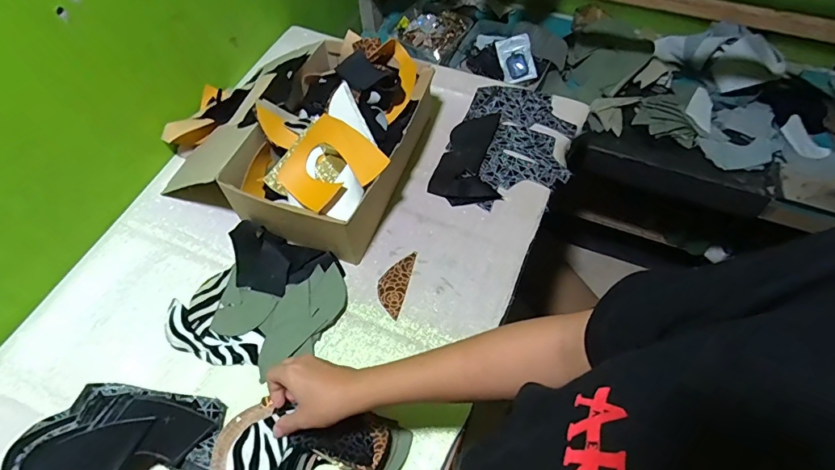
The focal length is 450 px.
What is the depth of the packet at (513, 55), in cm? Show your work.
Edge pixels: (510, 36), (522, 82)
Real span ≈ 9.9 cm
Span in the image = √((522 - 510)² + (82 - 36)²) = 48 px
Distance = focal length × real span / span in the image = 450 × 9.9 / 48 = 92.8 cm
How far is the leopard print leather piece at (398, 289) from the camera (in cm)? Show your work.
Edge pixels: (413, 251), (393, 319)
Real span ≈ 10.1 cm
Span in the image = √((413 - 393)² + (319 - 251)²) = 71 px
Distance = focal length × real span / span in the image = 450 × 10.1 / 71 = 64.0 cm
